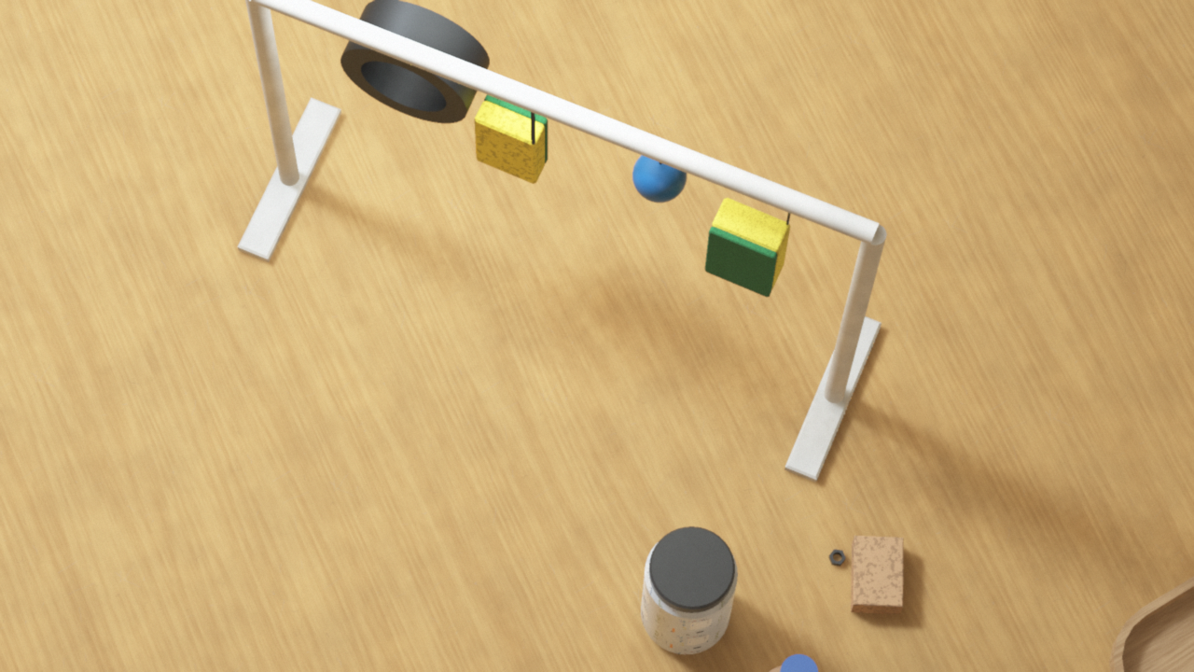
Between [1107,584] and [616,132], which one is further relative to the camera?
[1107,584]

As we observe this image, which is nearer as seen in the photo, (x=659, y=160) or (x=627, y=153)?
(x=659, y=160)

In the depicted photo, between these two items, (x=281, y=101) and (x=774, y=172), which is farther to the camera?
(x=774, y=172)

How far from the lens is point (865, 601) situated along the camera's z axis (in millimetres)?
2856

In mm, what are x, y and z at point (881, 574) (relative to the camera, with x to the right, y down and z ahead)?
(246, 207, 2864)

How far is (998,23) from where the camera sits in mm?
3076

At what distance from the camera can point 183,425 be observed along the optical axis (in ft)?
9.609

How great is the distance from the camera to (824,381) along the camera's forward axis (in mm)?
2940

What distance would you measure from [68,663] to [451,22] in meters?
0.662

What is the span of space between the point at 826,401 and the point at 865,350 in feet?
0.197

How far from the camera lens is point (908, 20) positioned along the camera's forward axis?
307.6 centimetres

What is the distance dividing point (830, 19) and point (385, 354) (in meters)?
0.526

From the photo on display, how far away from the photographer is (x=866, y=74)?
3056mm

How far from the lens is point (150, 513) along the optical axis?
2901 mm

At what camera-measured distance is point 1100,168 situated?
9.933 feet

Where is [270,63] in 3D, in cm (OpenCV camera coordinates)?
(-27.1, -22.6, 274.9)

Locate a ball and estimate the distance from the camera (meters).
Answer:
[658,180], 2.621 meters

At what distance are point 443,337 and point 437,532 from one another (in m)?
0.182
